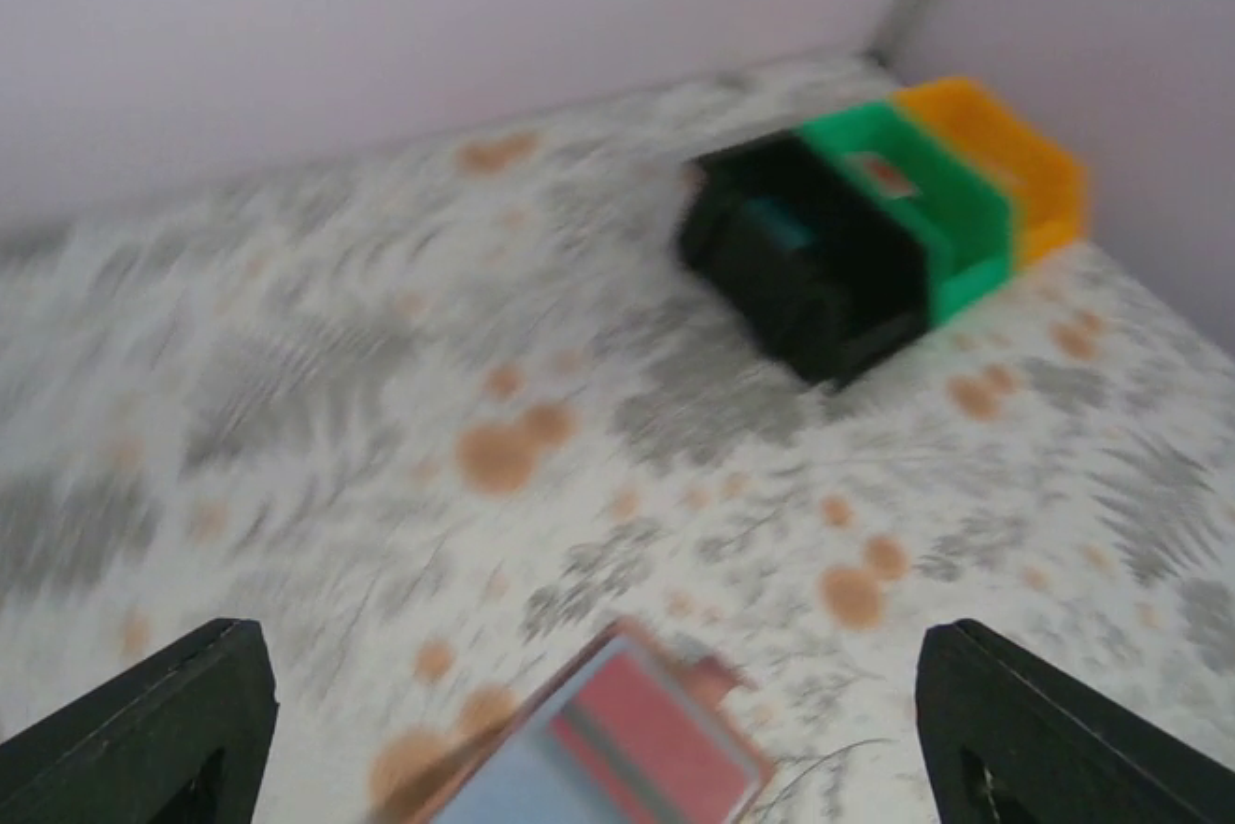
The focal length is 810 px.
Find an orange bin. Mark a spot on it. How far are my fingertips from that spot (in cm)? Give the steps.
Where the fingertips would meet: pixel (598, 665), depth ~ 9.5 cm
Orange bin: pixel (955, 109), depth ~ 74.4 cm
Forward = object depth - fingertip depth = 74.4 - 9.5 = 64.9 cm
Right of the fingertips ~ 34.4 cm
Down from the fingertips ~ -27.9 cm
Straight-line distance = sqrt(forward**2 + right**2 + down**2) = sqrt(64.9**2 + 34.4**2 + (-27.9)**2) = 78.6 cm
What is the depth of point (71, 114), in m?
0.45
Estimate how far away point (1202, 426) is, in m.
0.64
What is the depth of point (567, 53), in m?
0.65
